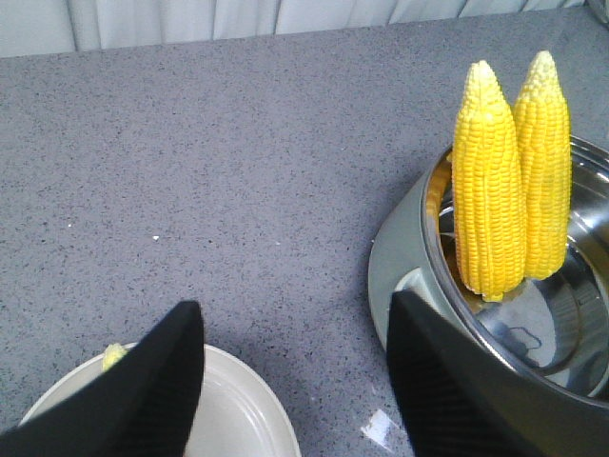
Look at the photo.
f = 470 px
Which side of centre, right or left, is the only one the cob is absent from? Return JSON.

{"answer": "left"}

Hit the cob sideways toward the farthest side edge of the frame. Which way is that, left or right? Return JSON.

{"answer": "left"}

